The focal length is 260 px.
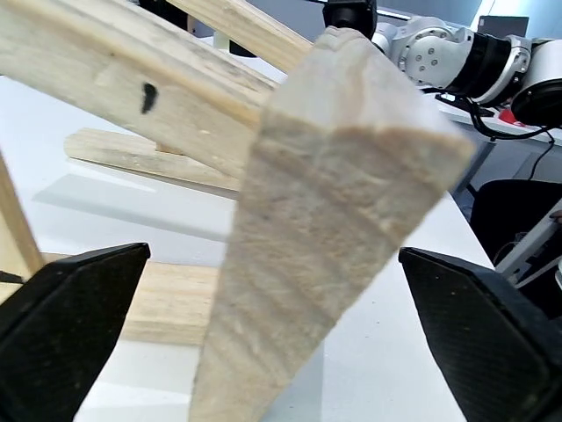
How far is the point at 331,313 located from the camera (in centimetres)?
7.7

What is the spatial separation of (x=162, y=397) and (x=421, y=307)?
4.78 inches

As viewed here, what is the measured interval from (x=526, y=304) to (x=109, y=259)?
10.4 centimetres

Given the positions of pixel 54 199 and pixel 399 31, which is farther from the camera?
pixel 399 31

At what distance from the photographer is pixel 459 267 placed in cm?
6.8

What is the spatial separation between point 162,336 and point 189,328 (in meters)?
0.015

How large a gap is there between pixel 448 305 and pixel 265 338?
0.051m

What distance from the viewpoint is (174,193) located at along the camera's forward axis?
252 mm

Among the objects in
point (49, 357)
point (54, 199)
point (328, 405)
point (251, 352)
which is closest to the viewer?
point (49, 357)

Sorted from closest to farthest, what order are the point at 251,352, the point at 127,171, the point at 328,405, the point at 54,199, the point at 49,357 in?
the point at 49,357, the point at 251,352, the point at 328,405, the point at 54,199, the point at 127,171

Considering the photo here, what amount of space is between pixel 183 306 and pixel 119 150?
0.201m

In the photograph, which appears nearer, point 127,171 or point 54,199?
point 54,199

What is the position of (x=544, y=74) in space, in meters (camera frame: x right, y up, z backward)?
(0.261, 0.154, -0.259)

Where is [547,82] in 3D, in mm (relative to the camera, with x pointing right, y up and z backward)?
(261, 145, -256)

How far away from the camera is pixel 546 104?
26.6 centimetres

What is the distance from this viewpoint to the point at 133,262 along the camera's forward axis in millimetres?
87

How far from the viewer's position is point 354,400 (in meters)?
0.139

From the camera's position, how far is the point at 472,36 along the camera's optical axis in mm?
272

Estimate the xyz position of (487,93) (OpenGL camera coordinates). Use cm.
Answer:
(22.8, 15.1, -29.4)

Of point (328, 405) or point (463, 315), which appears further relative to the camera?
point (328, 405)

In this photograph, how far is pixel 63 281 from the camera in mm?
62

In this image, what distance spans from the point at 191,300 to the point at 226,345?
0.088 m

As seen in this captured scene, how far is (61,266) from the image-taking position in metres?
0.066
